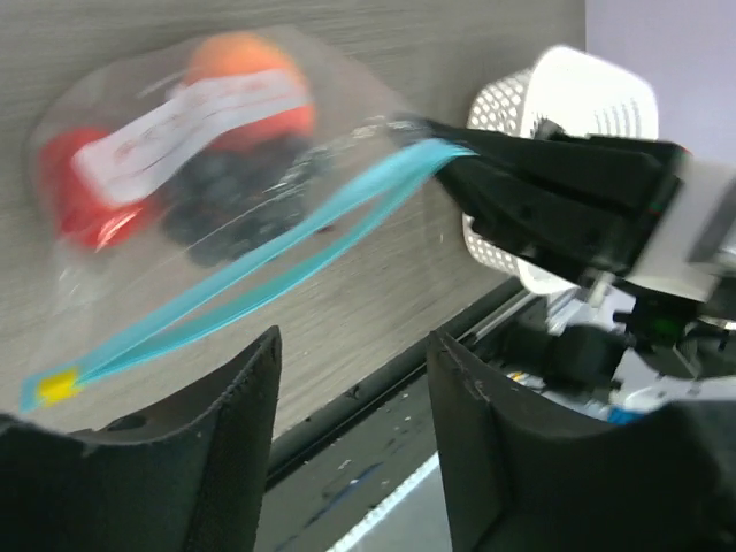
Input: In a frame centered on the teal-blue zip strip @ x=420, y=160 with image x pointing right, is the x coordinate of the white printed label @ x=131, y=161 positive or negative?
Output: negative
Input: If I pad the canvas so the white printed label @ x=131, y=161 ends up centred, which side needs no padding, right or left?
Output: right
